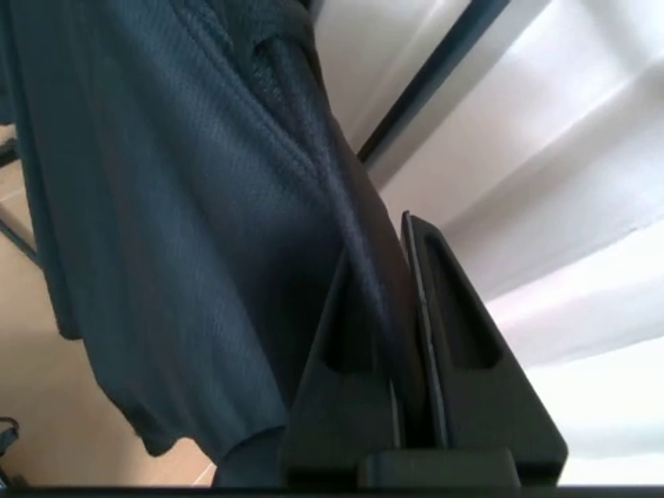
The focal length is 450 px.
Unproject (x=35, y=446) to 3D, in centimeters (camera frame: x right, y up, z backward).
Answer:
(-60.6, -40.4, -94.1)

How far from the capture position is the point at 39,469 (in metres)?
0.93

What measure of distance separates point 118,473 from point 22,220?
24.87 inches

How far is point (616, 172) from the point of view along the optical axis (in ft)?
1.48

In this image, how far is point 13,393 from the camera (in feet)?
3.15

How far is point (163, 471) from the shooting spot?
1.02 m

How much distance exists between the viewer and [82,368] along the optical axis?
3.381 feet

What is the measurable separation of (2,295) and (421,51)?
3.410 ft

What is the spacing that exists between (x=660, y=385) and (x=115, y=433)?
40.98 inches

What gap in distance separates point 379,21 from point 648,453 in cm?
73.7

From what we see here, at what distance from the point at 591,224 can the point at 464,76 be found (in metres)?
0.23

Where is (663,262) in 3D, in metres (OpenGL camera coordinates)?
(0.365, -0.015, -0.468)

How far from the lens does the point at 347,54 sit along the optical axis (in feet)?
1.92

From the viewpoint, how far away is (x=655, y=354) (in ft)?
1.78

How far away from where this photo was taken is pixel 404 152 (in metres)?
0.59

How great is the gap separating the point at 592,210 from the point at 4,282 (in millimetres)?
1176

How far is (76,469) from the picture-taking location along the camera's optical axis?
95.3 centimetres

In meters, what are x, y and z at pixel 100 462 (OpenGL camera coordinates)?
(-0.494, -0.456, -0.975)
